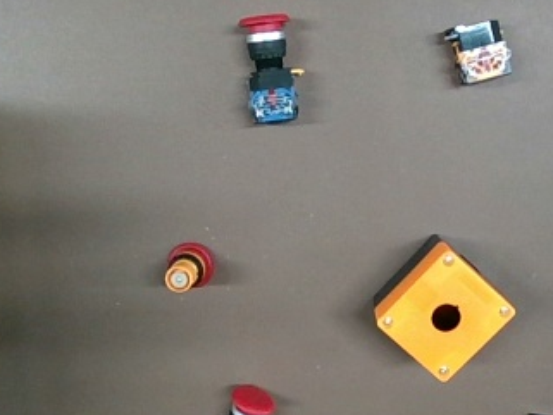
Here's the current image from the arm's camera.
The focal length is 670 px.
**Question:** what depth is point [457, 111] at
[metres]
**Answer:** 0.519 m

**Question:** Point [68, 126]: more than 0.2 m from the lens or not? Write 1 for yes and 0 for no.
**Answer:** 1

**Question:** Estimate the distance that separates point [457, 111] and point [355, 109]. [metres]
**Answer:** 0.079 m

**Question:** what depth is point [483, 322] at
[metres]
**Answer:** 0.481 m

**Question:** What's the distance to point [26, 135] from the camera position in metres?
**Answer:** 0.550 m

**Question:** How far would I have to move to get from point [68, 126] to point [483, 322] in a straight line in metres?
**Answer:** 0.357 m

